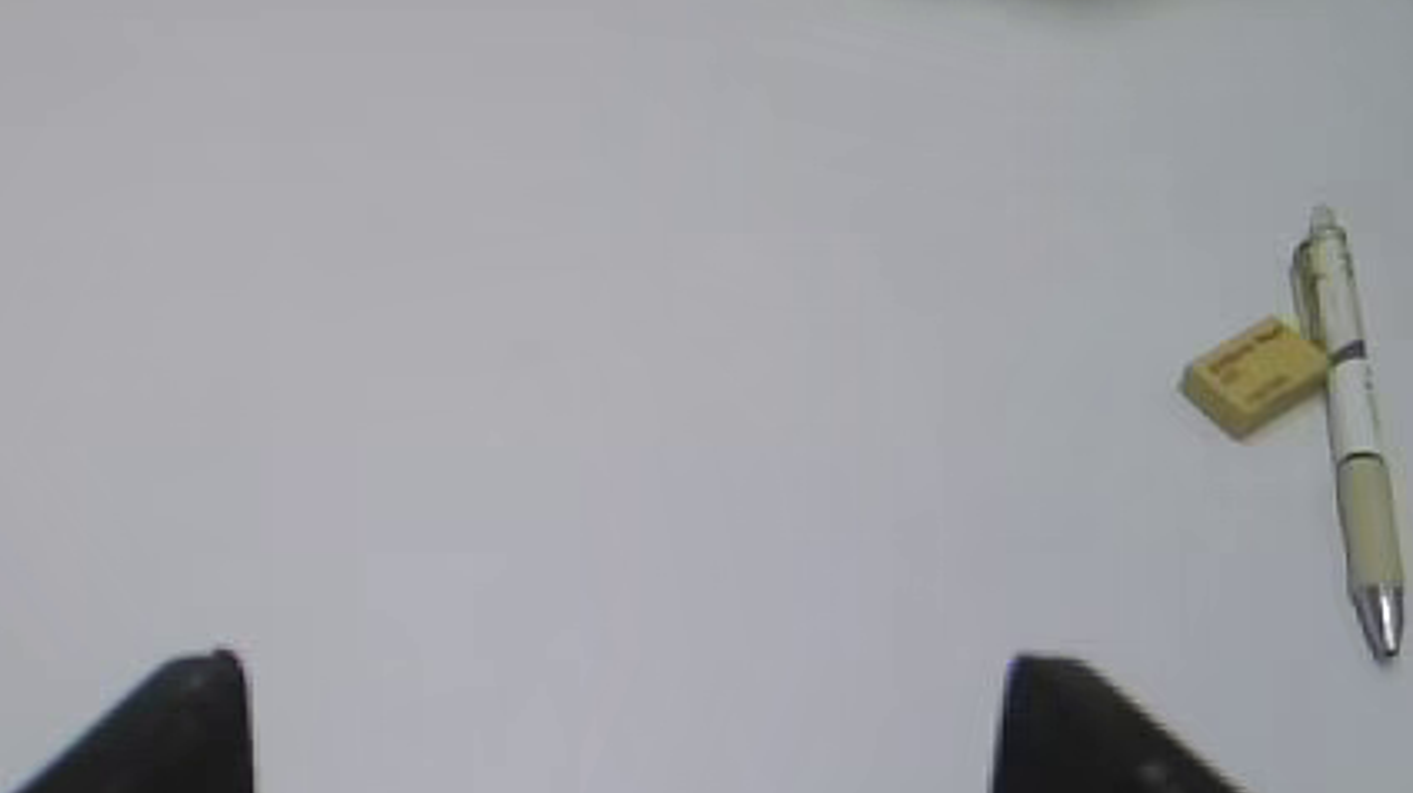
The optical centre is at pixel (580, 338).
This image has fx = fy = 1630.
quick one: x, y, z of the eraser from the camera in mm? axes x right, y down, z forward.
(176, 10, 429)

